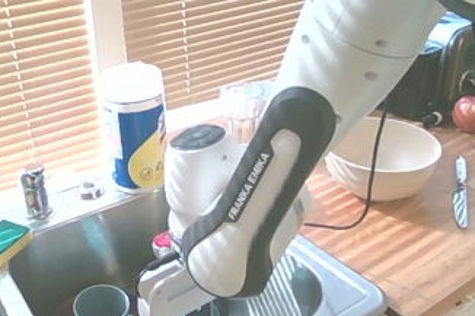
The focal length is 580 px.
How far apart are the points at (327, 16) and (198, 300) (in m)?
0.448
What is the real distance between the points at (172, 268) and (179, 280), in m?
0.017
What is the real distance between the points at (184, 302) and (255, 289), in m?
0.199
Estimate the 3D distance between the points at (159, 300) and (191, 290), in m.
0.050
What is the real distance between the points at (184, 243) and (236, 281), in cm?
6.9
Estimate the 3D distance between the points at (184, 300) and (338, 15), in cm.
44.6
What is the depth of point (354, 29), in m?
0.475
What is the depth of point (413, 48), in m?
0.487
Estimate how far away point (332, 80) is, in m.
0.497
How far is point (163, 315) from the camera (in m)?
0.742
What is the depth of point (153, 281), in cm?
72.2
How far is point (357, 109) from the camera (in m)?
0.506
